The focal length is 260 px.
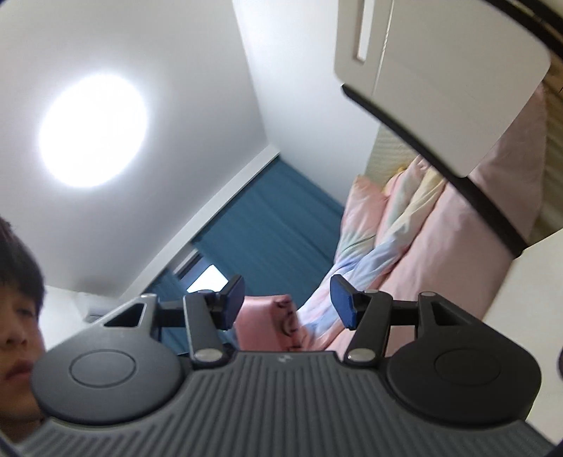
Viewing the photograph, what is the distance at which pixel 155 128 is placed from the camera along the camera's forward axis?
222.2cm

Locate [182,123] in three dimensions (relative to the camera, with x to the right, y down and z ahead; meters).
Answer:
(-1.052, -0.996, 2.440)

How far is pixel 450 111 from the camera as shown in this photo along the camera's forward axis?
322mm

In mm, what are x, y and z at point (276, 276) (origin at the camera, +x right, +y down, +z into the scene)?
(-98, 713, 3245)

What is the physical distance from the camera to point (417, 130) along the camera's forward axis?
41.1 centimetres

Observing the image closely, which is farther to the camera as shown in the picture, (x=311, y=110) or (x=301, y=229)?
(x=301, y=229)

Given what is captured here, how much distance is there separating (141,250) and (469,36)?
3.675 meters

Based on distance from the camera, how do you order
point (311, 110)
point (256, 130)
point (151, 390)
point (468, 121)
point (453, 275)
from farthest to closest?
1. point (256, 130)
2. point (311, 110)
3. point (453, 275)
4. point (468, 121)
5. point (151, 390)

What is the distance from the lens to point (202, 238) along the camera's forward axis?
352.8 cm

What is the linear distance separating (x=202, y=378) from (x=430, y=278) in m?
0.433

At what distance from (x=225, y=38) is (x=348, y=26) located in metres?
2.292

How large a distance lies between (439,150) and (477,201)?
0.380 feet

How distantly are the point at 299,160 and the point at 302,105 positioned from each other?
1.094 metres

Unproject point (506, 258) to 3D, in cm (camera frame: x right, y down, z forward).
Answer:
(41.3, 7.4, 35.2)

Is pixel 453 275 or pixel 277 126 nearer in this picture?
pixel 453 275

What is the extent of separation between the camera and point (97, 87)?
1500 mm

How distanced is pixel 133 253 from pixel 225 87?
7.720 ft

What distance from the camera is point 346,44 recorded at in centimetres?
40.1

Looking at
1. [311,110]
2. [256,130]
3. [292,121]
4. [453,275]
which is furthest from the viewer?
[256,130]

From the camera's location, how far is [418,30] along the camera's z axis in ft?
0.867

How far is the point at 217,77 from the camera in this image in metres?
2.347

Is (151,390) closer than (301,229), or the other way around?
(151,390)

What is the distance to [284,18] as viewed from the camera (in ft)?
4.846
